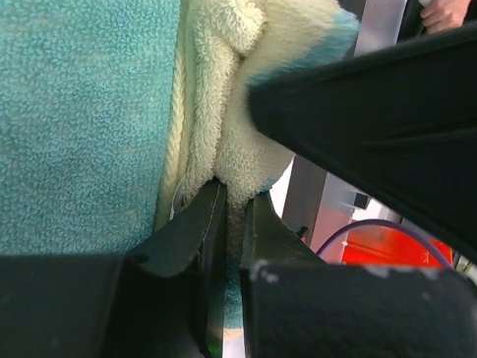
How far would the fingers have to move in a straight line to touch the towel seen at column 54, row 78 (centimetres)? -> I'd put it at 8.3 cm.
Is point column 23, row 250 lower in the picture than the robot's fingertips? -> Yes.
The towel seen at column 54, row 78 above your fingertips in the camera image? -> Yes.
